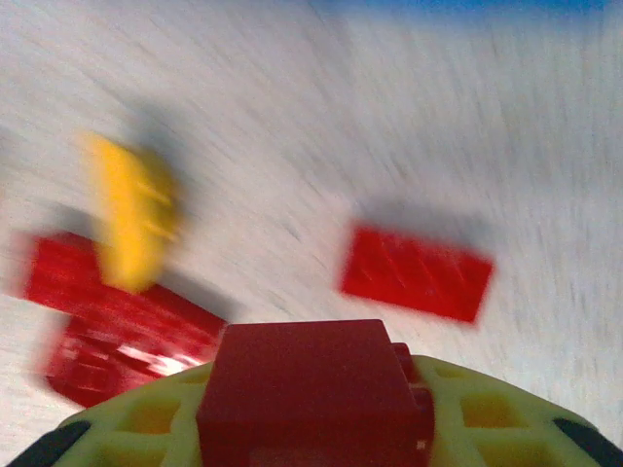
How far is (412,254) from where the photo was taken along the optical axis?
0.16 meters

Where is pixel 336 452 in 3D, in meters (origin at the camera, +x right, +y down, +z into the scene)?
(0.004, 0.038, 0.066)

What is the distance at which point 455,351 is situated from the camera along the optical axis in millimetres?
192

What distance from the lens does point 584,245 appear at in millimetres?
181

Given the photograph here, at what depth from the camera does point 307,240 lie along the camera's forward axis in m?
0.18

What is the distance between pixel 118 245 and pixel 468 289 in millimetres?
149

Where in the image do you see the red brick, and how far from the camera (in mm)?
(311, 389), 71 mm

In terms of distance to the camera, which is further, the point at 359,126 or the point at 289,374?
the point at 359,126

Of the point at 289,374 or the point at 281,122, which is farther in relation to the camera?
the point at 281,122

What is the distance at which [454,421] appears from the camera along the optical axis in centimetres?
6.3

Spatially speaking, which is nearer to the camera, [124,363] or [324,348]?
[324,348]

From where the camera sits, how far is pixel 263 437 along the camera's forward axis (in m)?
0.06

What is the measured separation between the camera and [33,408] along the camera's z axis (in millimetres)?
204

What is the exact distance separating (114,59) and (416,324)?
19.2 centimetres

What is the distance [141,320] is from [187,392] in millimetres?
116

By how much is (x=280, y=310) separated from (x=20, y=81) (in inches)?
6.50

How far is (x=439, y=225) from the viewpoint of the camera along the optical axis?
18.2 centimetres

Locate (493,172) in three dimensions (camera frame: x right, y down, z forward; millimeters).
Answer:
(84, -30, 177)
